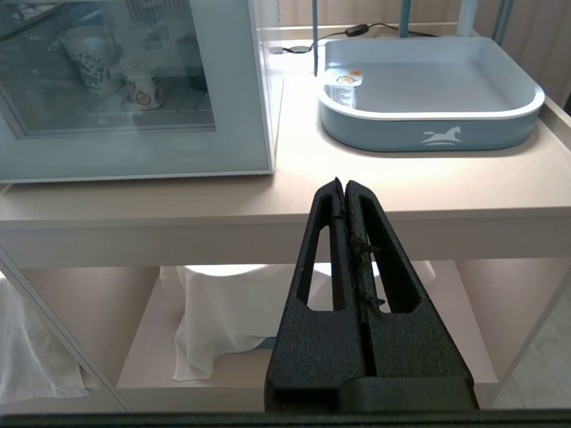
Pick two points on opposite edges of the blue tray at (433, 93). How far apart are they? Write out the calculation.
Real size ≈ 33.5 cm
Edges: (317, 96), (543, 91)
Size in pixels = sqrt((543 - 317)^2 + (96 - 91)^2) = 226 px
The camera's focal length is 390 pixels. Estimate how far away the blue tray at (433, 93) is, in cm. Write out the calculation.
Depth = focal length * real size / size in pixels = 390 * 33.5 / 226 = 57.8 cm
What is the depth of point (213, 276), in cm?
73.1
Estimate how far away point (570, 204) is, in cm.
47.5
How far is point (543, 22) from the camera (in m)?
0.964
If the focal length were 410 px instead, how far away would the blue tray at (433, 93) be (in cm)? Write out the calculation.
Depth = focal length * real size / size in pixels = 410 * 33.5 / 226 = 60.8 cm
